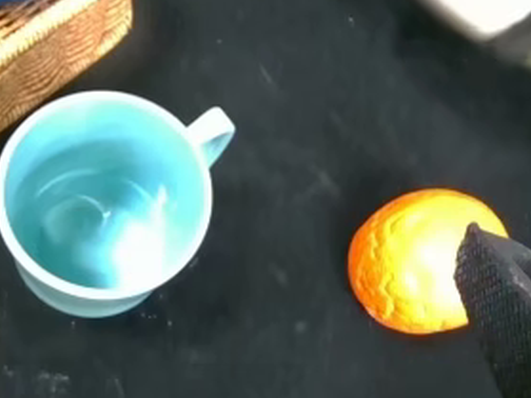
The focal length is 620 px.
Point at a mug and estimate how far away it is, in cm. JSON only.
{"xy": [101, 178], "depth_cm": 29.6}
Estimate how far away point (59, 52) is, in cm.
29.5
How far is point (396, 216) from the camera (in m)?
0.294
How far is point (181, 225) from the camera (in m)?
0.255
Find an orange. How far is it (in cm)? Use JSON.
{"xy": [410, 238], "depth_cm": 28.5}
